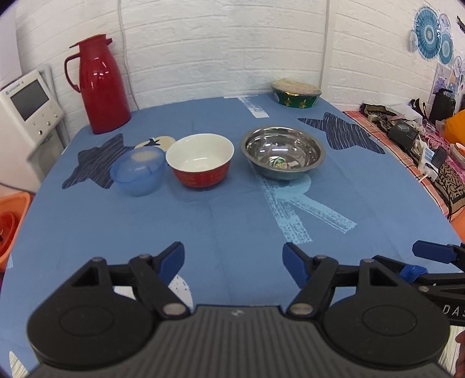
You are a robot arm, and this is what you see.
[request] Hey, quick question: would the steel bowl at <280, 152> be narrow enough for the gripper if the fingers open to 30 centimetres?
(A) No
(B) Yes
[reply] (B)
[request] In comparison with the steel bowl at <280, 152>, is the blue plastic bowl at <138, 171> positioned left or right in the photo?
(A) left
(B) right
[reply] (A)
